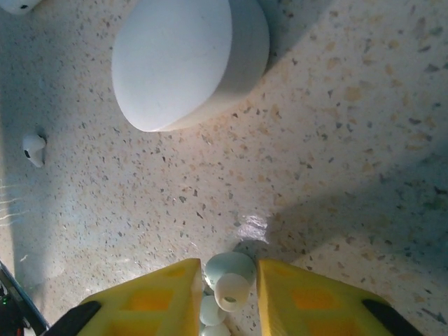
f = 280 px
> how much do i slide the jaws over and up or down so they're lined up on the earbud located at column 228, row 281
Left: 0 mm / down: 3 mm
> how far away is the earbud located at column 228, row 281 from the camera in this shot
94 mm
